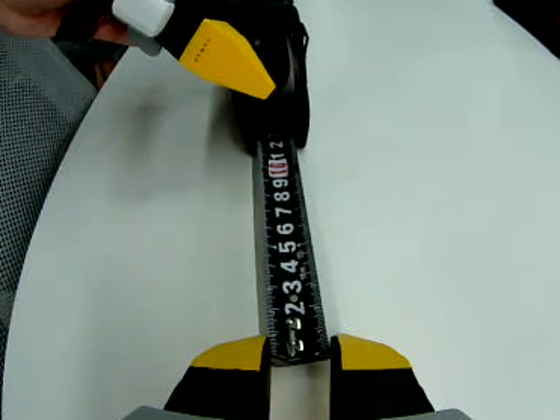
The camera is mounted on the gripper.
### Which one is closer to the lens, the spot at pixel x=53, y=174 or the spot at pixel x=120, y=295, in this image?
the spot at pixel x=120, y=295

### is the blade at x=284, y=233 closer than 7cm to the camera
Return a boolean.
false

### Tell me which of the spot at pixel x=308, y=151 and the spot at pixel x=313, y=275 is more distant from the lens.
the spot at pixel x=308, y=151

### How much is the distance from the blade at x=284, y=233 to the spot at pixel x=313, y=275?
3cm

### How far does the spot at pixel x=376, y=369 lie from the point of view of this shot?
8cm

### Find the distance between the spot at pixel x=53, y=174 and the spot at pixel x=376, y=369.
30cm

### How far into the scene is the spot at pixel x=473, y=129, counting from the camera?
20cm

### The spot at pixel x=355, y=64 is how far from the camera?
27cm

